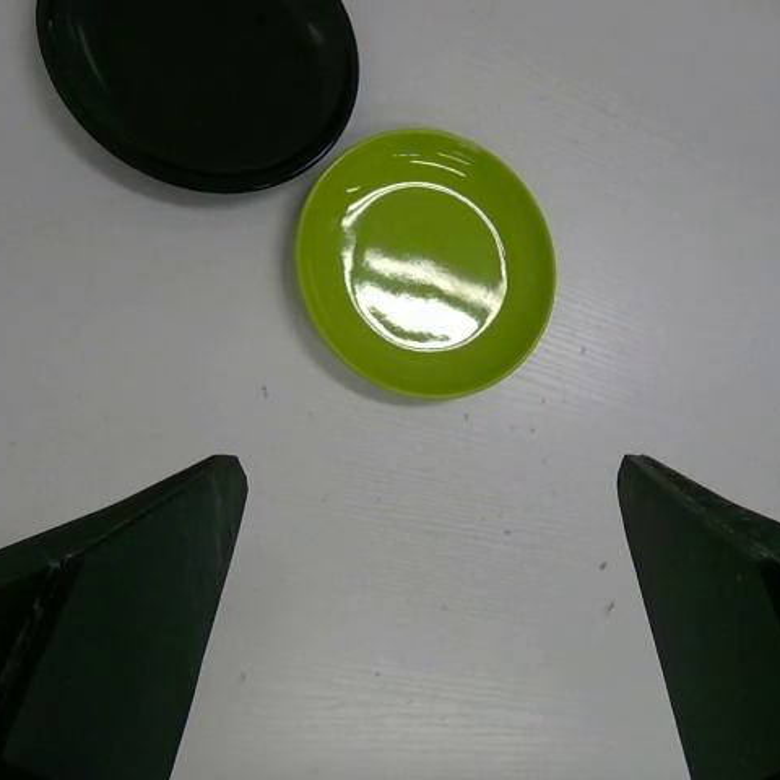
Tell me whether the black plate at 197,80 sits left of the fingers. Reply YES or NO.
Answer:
YES
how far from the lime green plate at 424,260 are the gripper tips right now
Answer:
23.3 cm away.
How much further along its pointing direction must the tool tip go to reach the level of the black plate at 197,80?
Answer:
Something like 24.7 cm.
